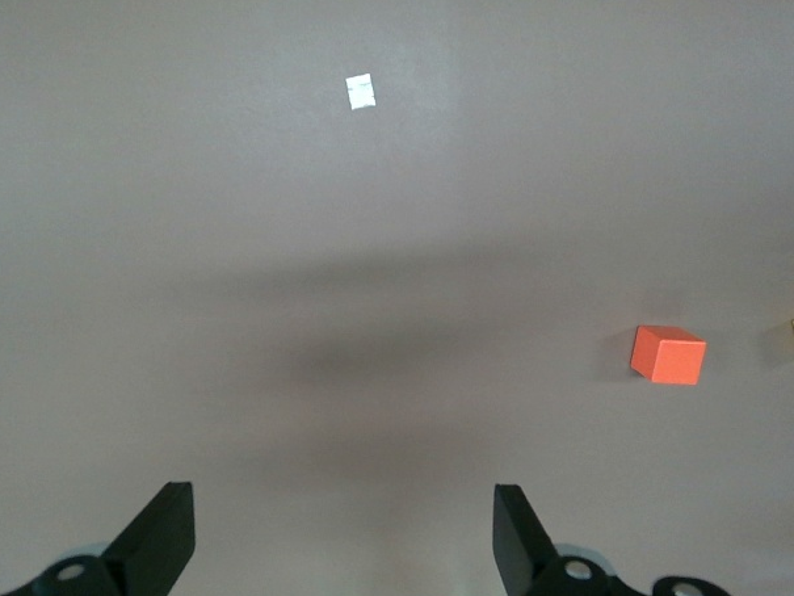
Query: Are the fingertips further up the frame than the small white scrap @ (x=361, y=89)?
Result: No.
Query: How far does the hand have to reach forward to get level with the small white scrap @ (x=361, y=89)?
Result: Around 352 mm forward.
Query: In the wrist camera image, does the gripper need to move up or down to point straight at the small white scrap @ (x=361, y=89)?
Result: Up, in the camera frame.
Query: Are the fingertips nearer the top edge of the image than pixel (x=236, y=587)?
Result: Yes.
